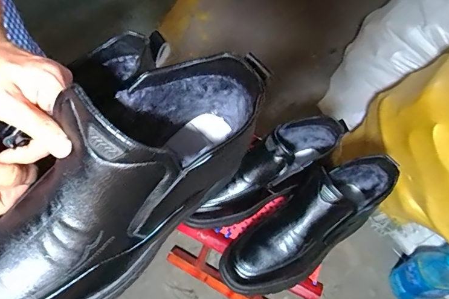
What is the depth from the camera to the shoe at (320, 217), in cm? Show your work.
Opposite edges: (233, 290), (388, 157)
Real size parallel to the image plane ≈ 31.2 cm
Size in pixels = √((388 - 233)² + (290 - 157)²) = 204 px
Focal length ≈ 350 px
Distance = focal length · real size / size in pixels = 350 · 31.2 / 204 = 53.5 cm
